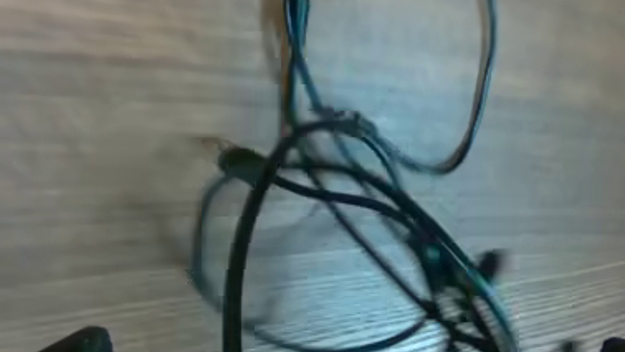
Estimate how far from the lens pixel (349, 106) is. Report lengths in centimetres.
24.0
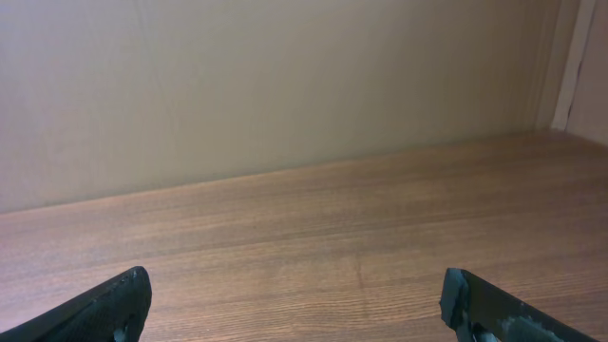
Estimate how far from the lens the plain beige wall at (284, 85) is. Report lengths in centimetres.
58.3
